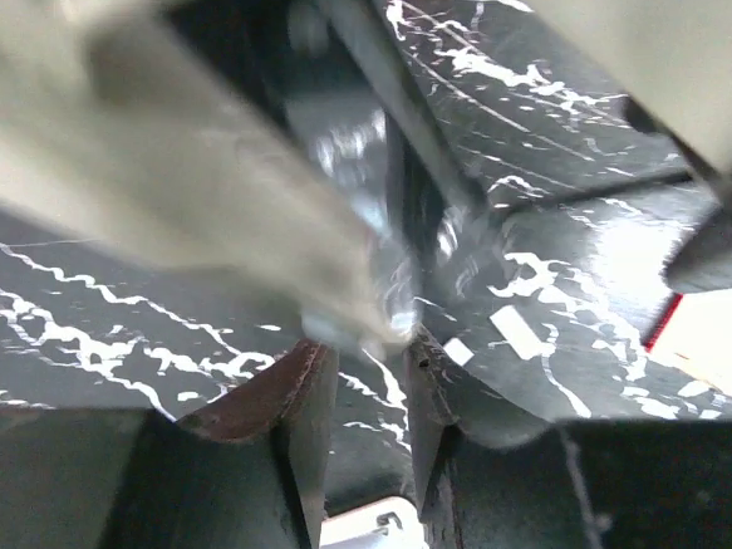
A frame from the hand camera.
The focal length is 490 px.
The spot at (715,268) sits 71 mm from the camera.
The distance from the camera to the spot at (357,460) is 272 mm.
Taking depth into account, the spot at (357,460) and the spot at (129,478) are 255 mm apart.
